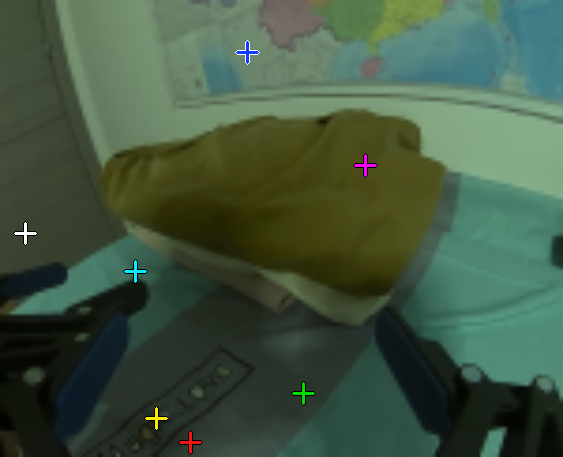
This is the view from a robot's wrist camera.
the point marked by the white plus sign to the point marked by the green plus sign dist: 130 centimeters
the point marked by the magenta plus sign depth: 23 centimeters
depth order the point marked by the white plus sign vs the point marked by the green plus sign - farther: The point marked by the white plus sign
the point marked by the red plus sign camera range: 17 centimeters
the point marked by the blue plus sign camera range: 46 centimeters
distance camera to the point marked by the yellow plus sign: 19 centimeters
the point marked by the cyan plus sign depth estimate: 36 centimeters
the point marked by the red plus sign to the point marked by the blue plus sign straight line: 53 centimeters
